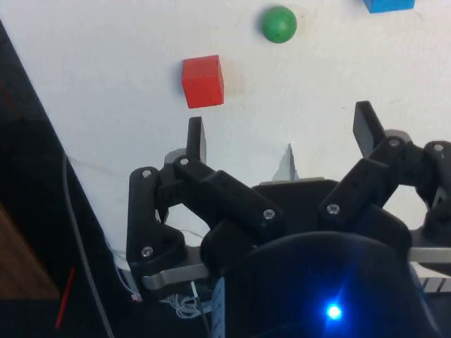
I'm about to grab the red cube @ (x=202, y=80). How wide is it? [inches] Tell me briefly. A grasp on the red cube @ (x=202, y=80) requires a jaw opening of about 2.1 inches.
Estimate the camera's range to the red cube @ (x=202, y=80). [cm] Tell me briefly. Relative to the camera, the red cube @ (x=202, y=80) sits at a depth of 55.9 centimeters.
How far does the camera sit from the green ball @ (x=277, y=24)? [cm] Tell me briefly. From the lens, the green ball @ (x=277, y=24) is about 51.6 centimeters away.
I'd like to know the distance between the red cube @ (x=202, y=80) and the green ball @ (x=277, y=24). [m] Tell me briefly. The straight-line distance between the red cube @ (x=202, y=80) and the green ball @ (x=277, y=24) is 0.117 meters.
